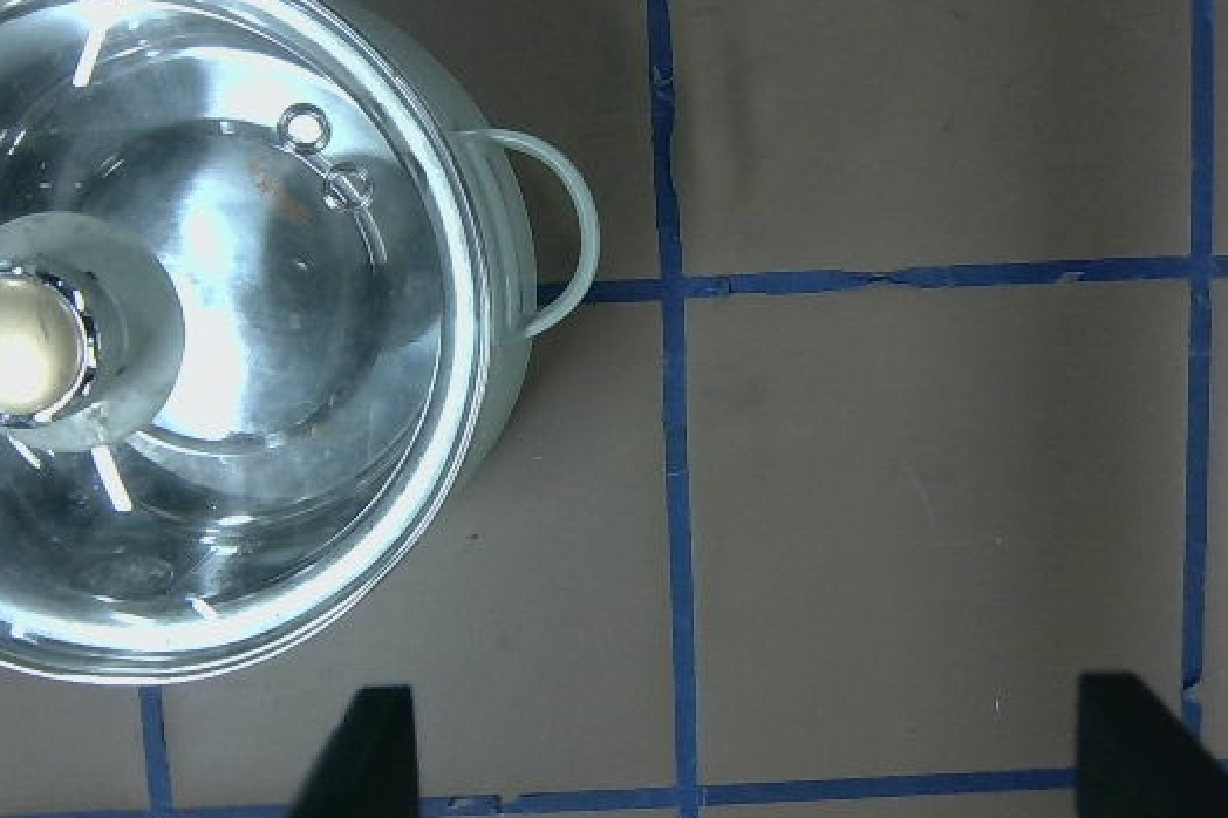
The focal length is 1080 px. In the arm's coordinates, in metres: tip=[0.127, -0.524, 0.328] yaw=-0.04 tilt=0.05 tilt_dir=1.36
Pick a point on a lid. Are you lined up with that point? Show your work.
Lid: pixel (155, 92)
Where the gripper would land: (683, 407)
Offset right in the image ≈ -0.195 m
Offset up in the image ≈ 0.132 m
Image right, in the arm's axes = (cos(yaw), sin(yaw)) = (cos(-0.04), sin(-0.04)) = (0.999, -0.040)
Image up, in the arm's axes = (-sin(yaw), cos(yaw)) = (0.040, 0.999)
Move = offset right × image right + offset up × image up = -0.195 × (0.999, -0.040) + 0.132 × (0.040, 0.999) = (-0.190, 0.140) m
Goal = tip + move = (0.127, -0.524) + (-0.190, 0.140) = (-0.063, -0.384) m
Distance to move = √((-0.190)² + 0.140²) = 0.236 m
Lined up (within 0.02 m)? 0.236 ≥ 0.02, so no
